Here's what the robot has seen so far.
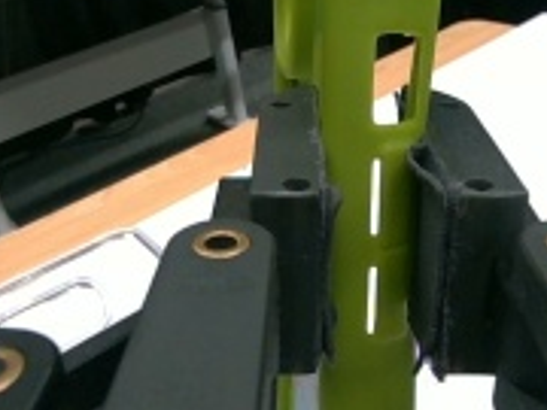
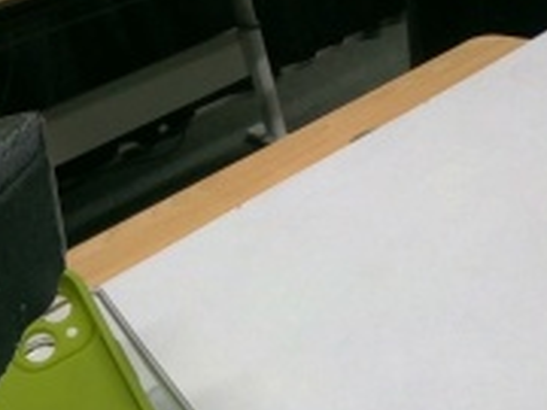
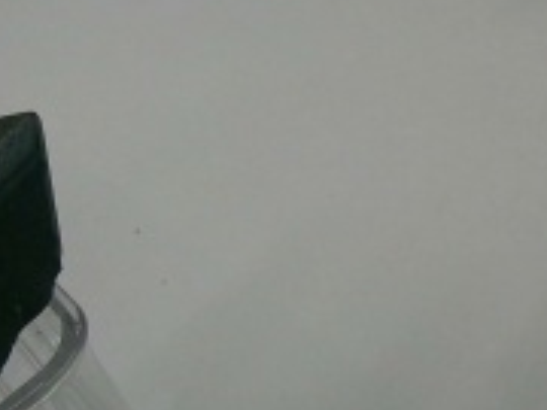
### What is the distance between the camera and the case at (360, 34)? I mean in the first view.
approx. 8.9 cm

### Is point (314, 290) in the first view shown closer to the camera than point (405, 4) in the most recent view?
yes

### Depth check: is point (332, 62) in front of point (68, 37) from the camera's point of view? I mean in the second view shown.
no

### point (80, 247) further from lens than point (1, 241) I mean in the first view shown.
no

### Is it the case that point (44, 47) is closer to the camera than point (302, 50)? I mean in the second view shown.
yes

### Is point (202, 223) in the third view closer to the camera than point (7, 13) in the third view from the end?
yes

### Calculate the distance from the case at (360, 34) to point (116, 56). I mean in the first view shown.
approx. 181.4 cm

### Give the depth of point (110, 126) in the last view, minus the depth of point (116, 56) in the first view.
-153.5 cm

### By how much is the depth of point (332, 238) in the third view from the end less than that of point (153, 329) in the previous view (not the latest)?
29.5 cm

